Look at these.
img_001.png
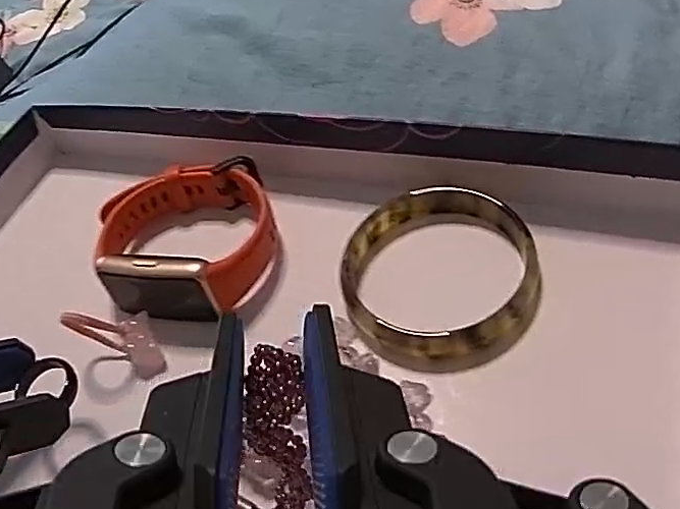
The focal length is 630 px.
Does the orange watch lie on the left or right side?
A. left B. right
A.
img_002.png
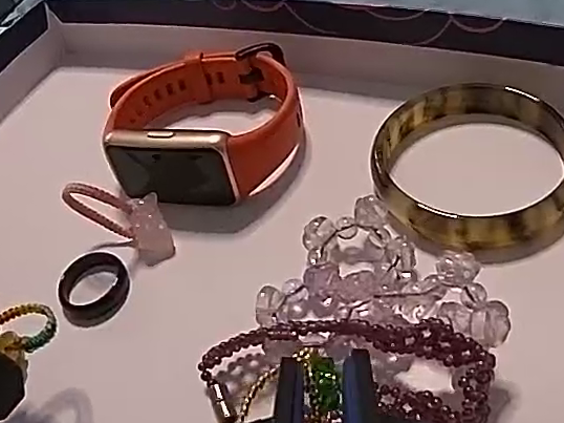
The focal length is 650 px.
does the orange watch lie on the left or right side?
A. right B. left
B.
